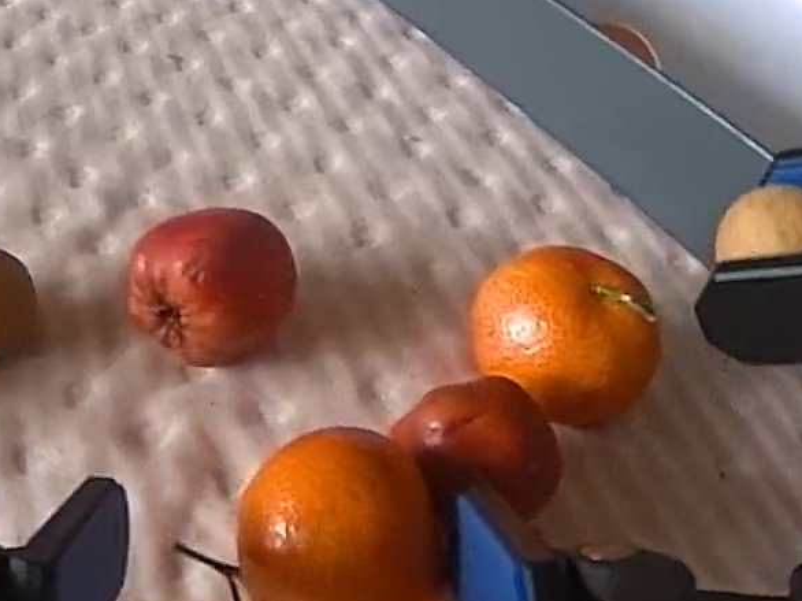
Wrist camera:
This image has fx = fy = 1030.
Would you need to subtract from the red apple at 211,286's x-coordinate to reach the centre's x?
Answer:
No
Would a robot be mistaken if it reported that the red apple appears left of the small orange fruit at 568,323 in the camera image?
Answer:
No
